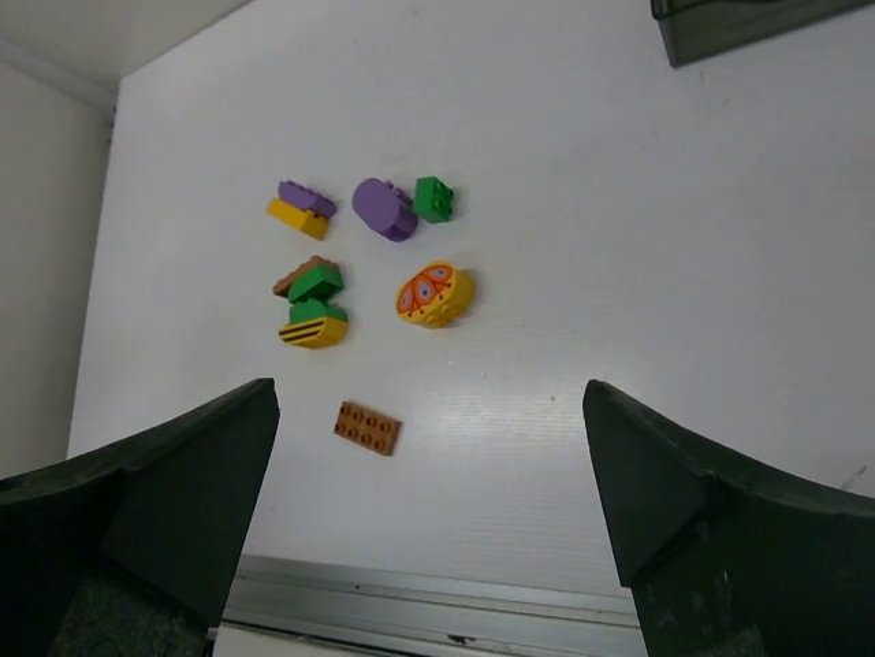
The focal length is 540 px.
The lego at column 372, row 430 stays where it is. Does the green brick at column 320, row 284 need to move up or down in the image to get there?
Down
Considering the gripper fingers open to 2 centimeters, is the purple rounded brick at column 380, row 204 too wide to fit between them?
Yes
Camera directions only: what left/right, up/down and forward/back move takes the green brick at column 320, row 284 to the purple rounded brick at column 380, row 204?
Right by 6.0 centimeters, up by 7.1 centimeters, back by 2.2 centimeters
Fingers open to 1 centimeter. Is the lego at column 372, row 430 too wide for them?
Yes
